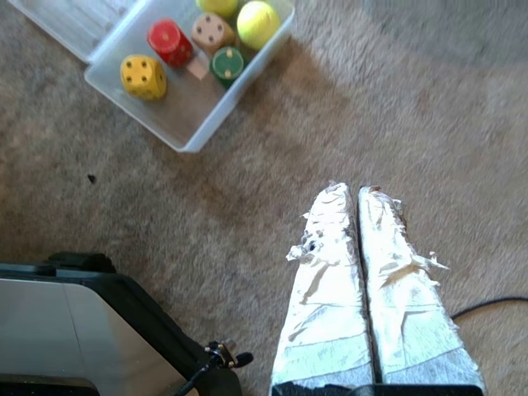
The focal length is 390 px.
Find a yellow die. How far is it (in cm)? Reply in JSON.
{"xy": [143, 78], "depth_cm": 58.3}
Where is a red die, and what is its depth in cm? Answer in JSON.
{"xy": [170, 44], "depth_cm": 58.5}
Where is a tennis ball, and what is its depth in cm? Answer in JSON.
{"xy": [257, 19], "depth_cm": 57.9}
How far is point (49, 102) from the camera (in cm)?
63.0
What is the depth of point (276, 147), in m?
0.64
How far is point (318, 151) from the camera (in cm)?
64.0
